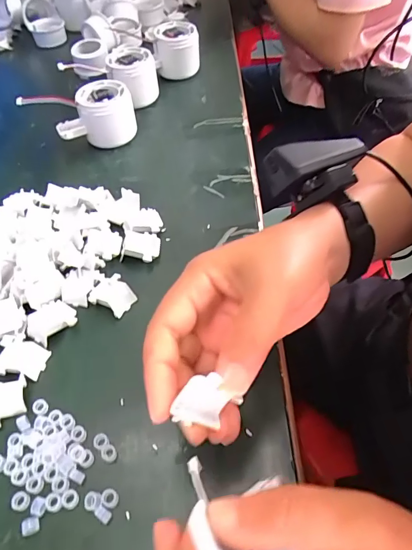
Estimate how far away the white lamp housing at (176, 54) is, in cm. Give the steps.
Edge pixels: (176, 20), (176, 80)
Actual span ≈ 8.0 cm
Apparent span = 80 − 20 = 60 px
Focal length ≈ 400 px
Distance from the camera = focal length × actual span ÷ apparent span = 400 × 8.0 ÷ 60 = 53.3 cm
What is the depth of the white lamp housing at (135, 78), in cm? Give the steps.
Edge pixels: (136, 46), (136, 109)
Actual span ≈ 7.7 cm
Apparent span = 109 − 46 = 63 px
Distance from the camera = focal length × actual span ÷ apparent span = 400 × 7.7 ÷ 63 = 48.9 cm
